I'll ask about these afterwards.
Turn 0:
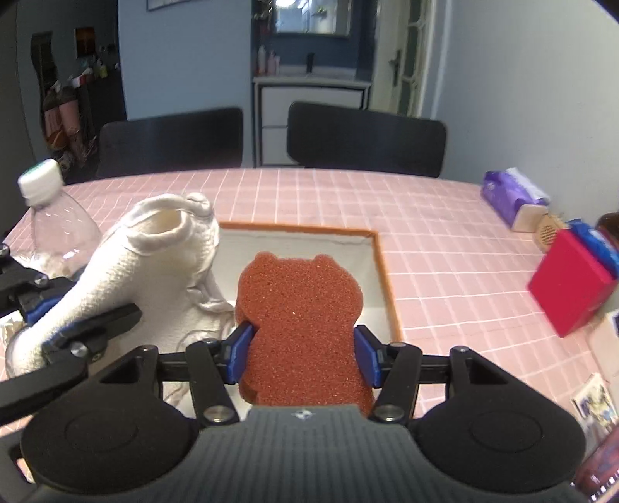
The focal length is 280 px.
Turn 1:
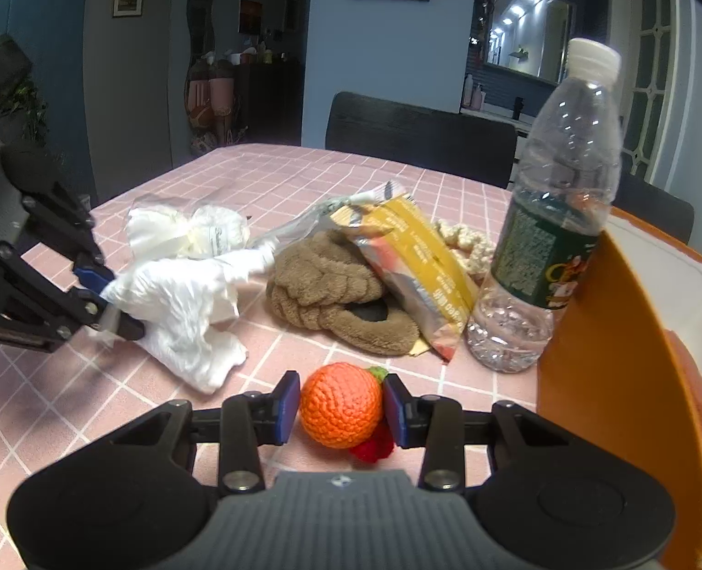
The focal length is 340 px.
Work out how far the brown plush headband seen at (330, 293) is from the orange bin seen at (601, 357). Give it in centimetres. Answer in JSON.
{"result_cm": 16.6}
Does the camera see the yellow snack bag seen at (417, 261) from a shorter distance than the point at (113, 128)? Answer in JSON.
{"result": true}
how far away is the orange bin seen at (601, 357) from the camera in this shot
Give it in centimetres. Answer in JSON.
{"result_cm": 13.9}
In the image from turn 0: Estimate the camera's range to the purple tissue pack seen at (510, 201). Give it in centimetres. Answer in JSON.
{"result_cm": 48.9}
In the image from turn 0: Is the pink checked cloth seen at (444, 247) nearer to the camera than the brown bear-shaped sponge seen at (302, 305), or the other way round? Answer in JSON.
{"result": "brown bear-shaped sponge"}
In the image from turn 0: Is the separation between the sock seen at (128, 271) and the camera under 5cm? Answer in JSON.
{"result": false}
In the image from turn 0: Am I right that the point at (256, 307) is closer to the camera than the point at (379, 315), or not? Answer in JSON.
{"result": true}
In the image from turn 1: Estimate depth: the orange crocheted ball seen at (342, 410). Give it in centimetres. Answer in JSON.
{"result_cm": 12.3}
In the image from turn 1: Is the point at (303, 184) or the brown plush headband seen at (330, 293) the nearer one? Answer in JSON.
{"result": "brown plush headband seen at (330, 293)"}
